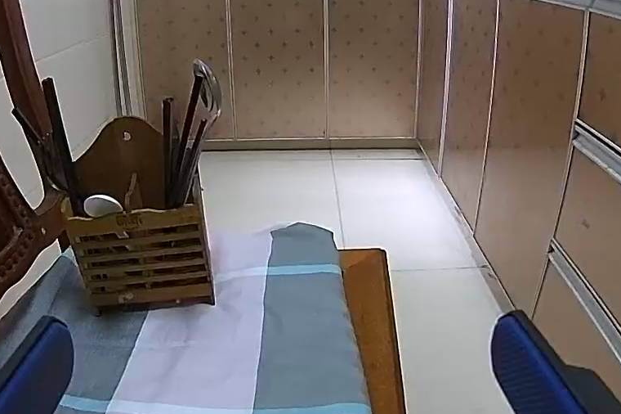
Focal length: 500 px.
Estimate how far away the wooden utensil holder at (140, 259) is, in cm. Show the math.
Real size ~ 20.7 cm
Edge pixels: (120, 118), (146, 308)
Size in pixels = sqrt((146 - 120)**2 + (308 - 118)**2) = 192 px
Distance from the camera = focal length * real size / size in pixels = 500 * 20.7 / 192 = 53.9 cm
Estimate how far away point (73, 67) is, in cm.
136.9
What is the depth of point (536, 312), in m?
0.931
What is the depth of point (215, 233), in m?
0.674
